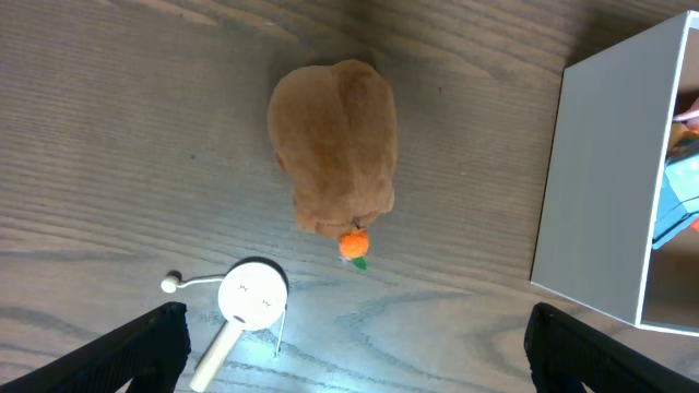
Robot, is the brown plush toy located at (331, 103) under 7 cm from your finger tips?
no
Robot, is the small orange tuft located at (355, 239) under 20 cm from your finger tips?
yes
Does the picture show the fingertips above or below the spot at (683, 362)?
above
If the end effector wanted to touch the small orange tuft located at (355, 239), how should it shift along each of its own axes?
right by 0.2 cm, then down by 5.6 cm, then forward by 12.8 cm
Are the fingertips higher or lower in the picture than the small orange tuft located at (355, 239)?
lower
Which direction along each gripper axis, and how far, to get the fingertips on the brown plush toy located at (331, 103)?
left by 1.1 cm, then up by 3.2 cm, then forward by 12.9 cm
